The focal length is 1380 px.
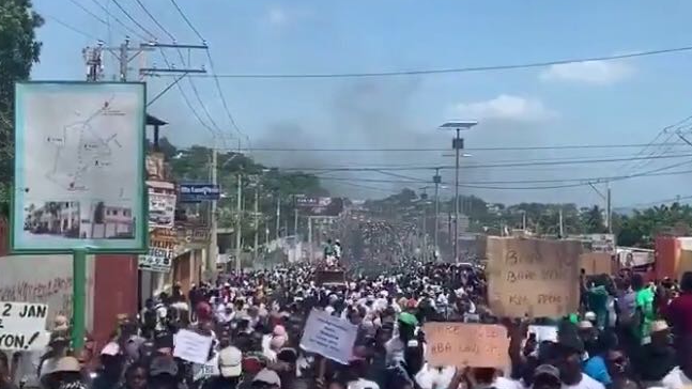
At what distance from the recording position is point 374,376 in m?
10.5

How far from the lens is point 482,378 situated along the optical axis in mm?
10263

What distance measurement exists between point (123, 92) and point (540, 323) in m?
5.37

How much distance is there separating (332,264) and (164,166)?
774 cm

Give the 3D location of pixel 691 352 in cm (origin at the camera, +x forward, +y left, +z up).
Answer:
(793, -200, -91)

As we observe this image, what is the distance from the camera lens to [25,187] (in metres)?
15.8

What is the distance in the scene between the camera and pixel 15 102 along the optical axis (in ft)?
51.4

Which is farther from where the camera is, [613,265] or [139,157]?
[613,265]

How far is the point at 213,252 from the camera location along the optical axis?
58.1m

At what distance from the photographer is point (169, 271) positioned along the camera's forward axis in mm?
43674

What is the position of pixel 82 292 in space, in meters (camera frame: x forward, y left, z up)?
(16.85, 3.17, -1.18)

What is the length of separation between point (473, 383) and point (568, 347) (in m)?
1.95

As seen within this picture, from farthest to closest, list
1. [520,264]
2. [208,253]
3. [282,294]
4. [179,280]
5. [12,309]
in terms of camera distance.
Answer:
1. [208,253]
2. [179,280]
3. [282,294]
4. [520,264]
5. [12,309]

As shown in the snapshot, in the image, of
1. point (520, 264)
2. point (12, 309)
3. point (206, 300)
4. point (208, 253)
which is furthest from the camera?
point (208, 253)

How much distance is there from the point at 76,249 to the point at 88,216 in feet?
1.47

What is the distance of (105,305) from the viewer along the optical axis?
101 ft

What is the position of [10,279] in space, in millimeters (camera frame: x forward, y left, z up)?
(24351, 5825, -1477)

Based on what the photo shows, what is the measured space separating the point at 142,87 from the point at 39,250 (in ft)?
7.38

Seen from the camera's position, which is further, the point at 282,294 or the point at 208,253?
the point at 208,253

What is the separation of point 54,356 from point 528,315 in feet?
18.0

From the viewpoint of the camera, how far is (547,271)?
1434 centimetres

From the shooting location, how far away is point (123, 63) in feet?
129
